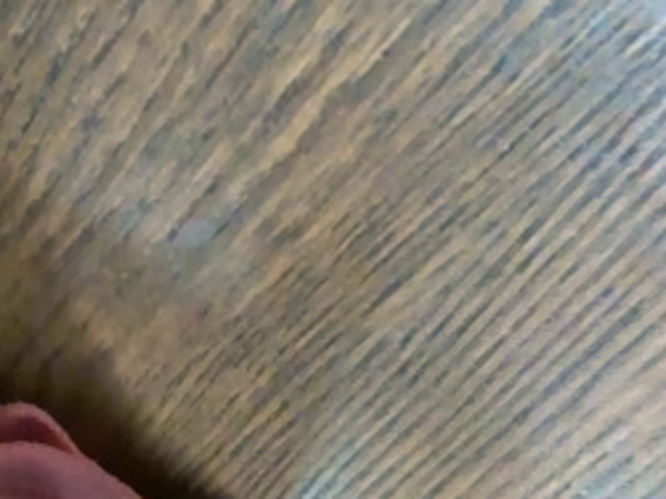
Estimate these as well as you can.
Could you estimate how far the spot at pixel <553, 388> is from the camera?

Depth: 0.084 metres.

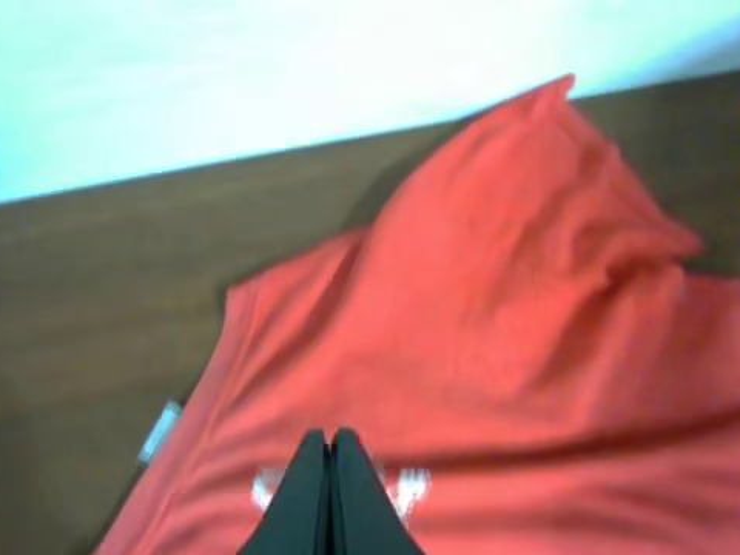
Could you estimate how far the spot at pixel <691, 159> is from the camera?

Depth: 0.446 metres.

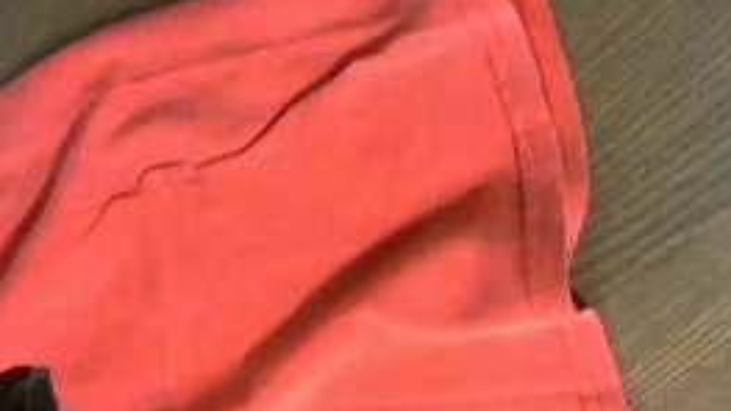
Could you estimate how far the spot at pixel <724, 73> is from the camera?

Depth: 0.260 metres.

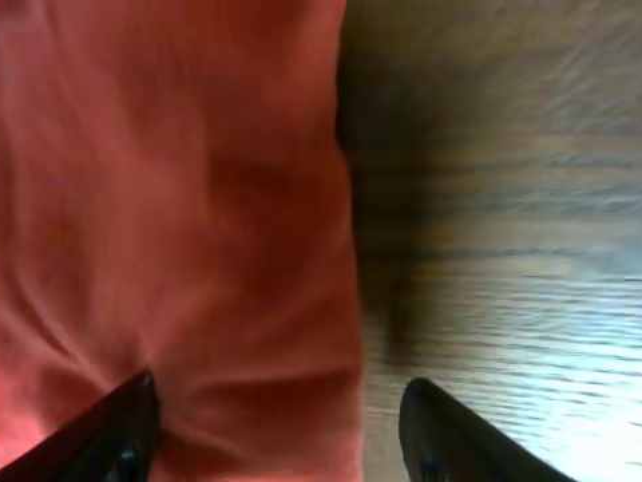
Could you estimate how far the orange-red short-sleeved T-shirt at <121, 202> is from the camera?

Depth: 0.104 metres.

